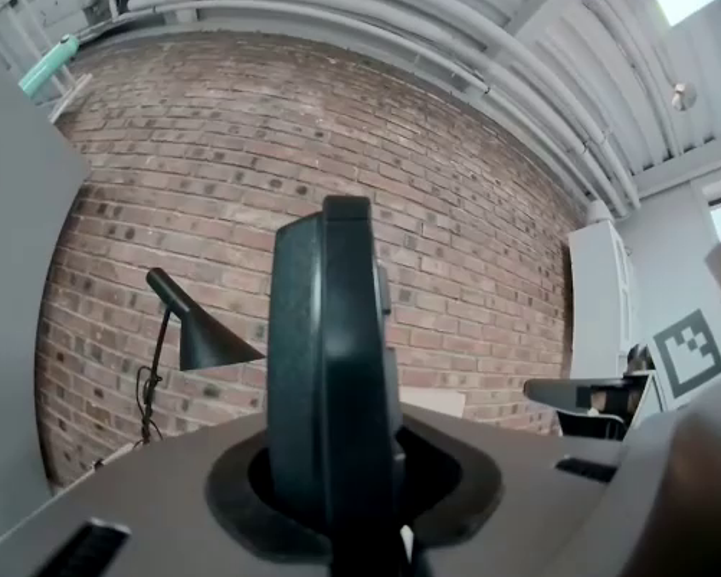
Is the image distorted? Yes, it has a wide fisheye distortion that makes straight lines look curved.
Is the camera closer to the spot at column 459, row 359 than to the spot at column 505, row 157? Yep.
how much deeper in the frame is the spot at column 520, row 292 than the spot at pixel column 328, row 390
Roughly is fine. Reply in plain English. Around 31 inches, I think.
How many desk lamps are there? One
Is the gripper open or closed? It's unclear, because the gripper's fingers can't be clearly made out.
